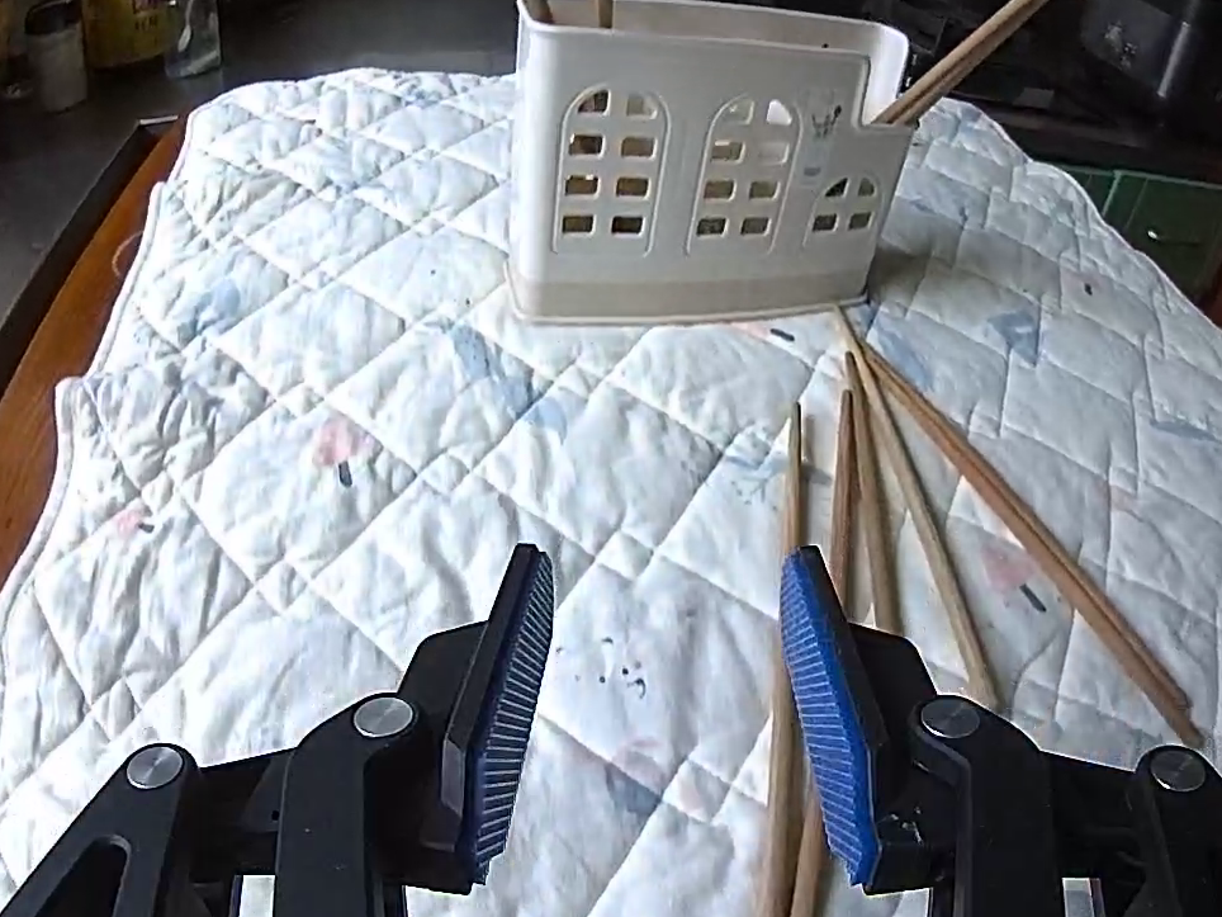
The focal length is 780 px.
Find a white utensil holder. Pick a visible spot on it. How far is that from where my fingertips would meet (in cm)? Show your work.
Where the fingertips would meet: at (666, 574), depth ≈ 13.1 cm
White utensil holder: at (697, 160), depth ≈ 33.1 cm
Forward = object depth − fingertip depth = 33.1 − 13.1 = 20.0 cm
Right of the fingertips ≈ 1.3 cm
Down from the fingertips ≈ -12.6 cm
Total distance = √(forward² + right² + down²) = √(20.0² + 1.3² + (-12.6)²) = 23.7 cm
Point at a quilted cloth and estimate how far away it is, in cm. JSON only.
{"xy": [317, 429], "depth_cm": 29.6}
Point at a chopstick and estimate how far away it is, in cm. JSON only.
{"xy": [937, 75], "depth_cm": 33.0}
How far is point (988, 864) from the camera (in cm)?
5.6
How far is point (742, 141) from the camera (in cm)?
33.0
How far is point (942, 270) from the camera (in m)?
0.47
